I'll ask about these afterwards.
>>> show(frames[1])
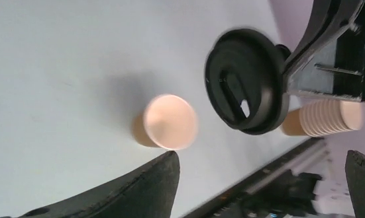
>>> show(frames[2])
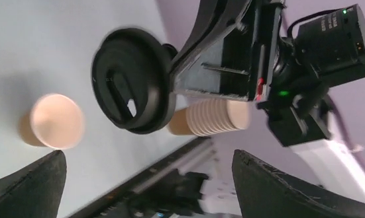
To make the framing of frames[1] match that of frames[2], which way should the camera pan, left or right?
Right.
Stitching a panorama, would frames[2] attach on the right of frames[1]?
Yes.
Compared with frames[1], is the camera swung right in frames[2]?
Yes.
